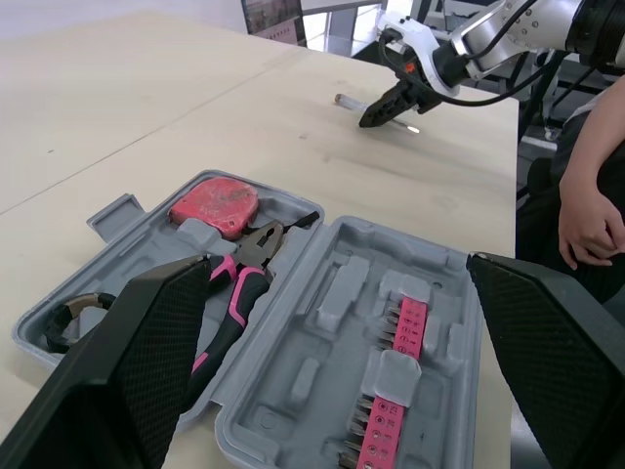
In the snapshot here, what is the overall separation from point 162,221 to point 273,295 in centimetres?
11.4

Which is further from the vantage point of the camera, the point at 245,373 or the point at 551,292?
the point at 245,373

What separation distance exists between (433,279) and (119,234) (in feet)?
0.748

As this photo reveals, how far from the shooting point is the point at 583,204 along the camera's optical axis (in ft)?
2.145

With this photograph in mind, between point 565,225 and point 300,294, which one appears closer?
point 300,294

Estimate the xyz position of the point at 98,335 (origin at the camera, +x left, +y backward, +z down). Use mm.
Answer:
(33, -61, 16)

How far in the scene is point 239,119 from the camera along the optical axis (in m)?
0.480

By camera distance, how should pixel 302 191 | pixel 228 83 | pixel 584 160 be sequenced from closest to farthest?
pixel 302 191 < pixel 228 83 < pixel 584 160

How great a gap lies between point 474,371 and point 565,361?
0.564 ft

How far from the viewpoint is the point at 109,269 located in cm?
25.6

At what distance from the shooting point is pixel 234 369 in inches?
8.11

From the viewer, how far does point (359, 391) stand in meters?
0.210

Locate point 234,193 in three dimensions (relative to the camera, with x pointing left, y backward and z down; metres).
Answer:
(0.059, -0.317, -0.035)

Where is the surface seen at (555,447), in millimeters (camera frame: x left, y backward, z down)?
(-46, -68, 38)

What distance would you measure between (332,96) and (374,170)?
0.205m

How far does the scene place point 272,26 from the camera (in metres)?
1.028

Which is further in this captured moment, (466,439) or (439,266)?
(439,266)

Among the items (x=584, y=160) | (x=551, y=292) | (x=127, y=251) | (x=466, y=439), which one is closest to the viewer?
(x=551, y=292)

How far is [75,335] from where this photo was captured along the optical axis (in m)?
0.216

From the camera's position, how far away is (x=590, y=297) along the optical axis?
2.68 inches

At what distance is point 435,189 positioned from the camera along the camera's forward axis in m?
0.399

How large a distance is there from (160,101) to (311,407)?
0.445 meters

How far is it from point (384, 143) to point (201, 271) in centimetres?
41.2
